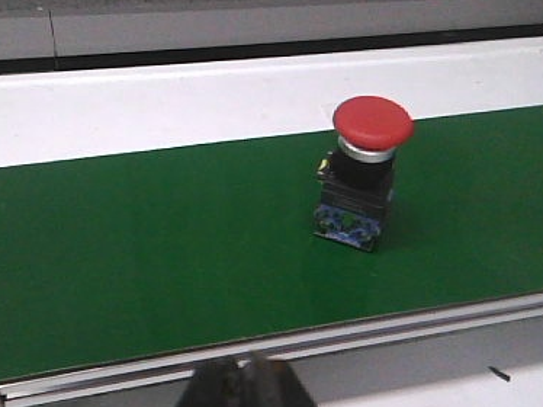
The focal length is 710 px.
the red button at 370,122 how wide
Report lengths in centimetres. Format: JSON -> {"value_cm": 3.7}
